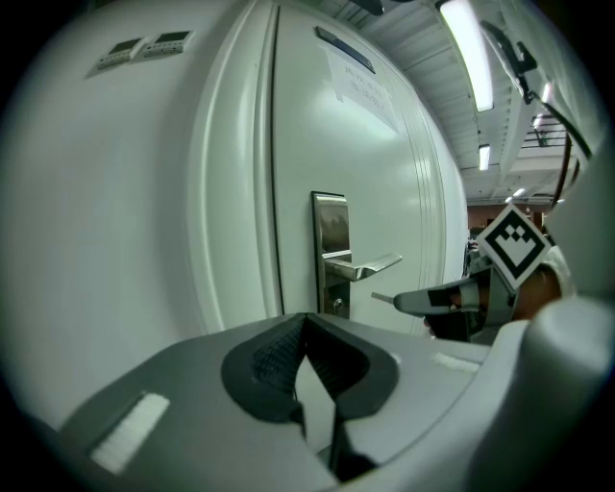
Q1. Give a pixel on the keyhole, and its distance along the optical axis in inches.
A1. (336, 307), 9 inches

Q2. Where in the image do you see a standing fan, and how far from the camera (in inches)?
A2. I can't tell, because I don't see any standing fan.

